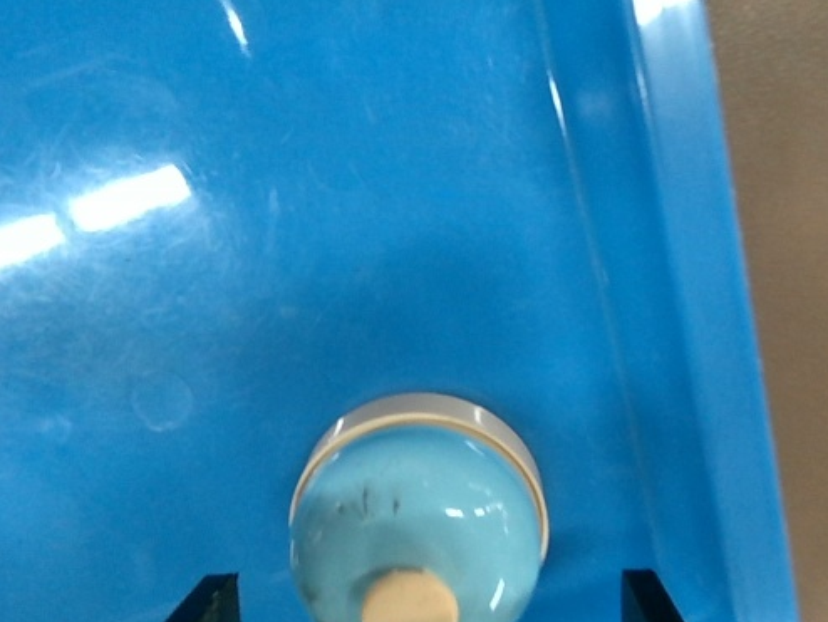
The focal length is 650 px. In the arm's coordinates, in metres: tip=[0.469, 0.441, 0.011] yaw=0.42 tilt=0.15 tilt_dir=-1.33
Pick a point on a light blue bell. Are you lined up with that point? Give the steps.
Light blue bell: at (419, 530)
Where the gripper would land: (430, 584)
Offset right in the image ≈ 0.000 m
Offset up in the image ≈ 0.026 m
Image right, in the arm's axes = (cos(yaw), sin(yaw)) = (cos(0.42), sin(0.42)) = (0.913, 0.408)
Image up, in the arm's axes = (-sin(yaw), cos(yaw)) = (-0.408, 0.913)
Move = offset right * image right + offset up * image up = 0.000 * (0.913, 0.408) + 0.026 * (-0.408, 0.913) = (-0.011, 0.024) m
Goal = tip + move = (0.469, 0.441) + (-0.011, 0.024) = (0.458, 0.465) m
Distance to move = sqrt((-0.011)^2 + 0.024^2) = 0.026 m
Lined up (within 0.02 m)? 0.026 >= 0.02, so no
